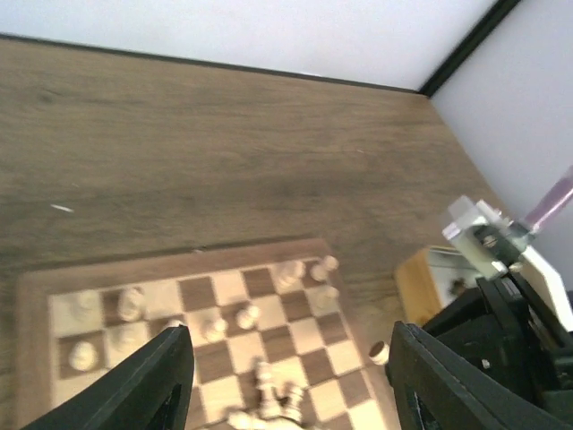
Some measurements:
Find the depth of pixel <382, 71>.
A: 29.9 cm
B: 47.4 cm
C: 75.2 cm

C

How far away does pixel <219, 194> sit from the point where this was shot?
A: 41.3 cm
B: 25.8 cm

A

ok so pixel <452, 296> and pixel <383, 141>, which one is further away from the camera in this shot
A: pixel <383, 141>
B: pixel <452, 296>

A

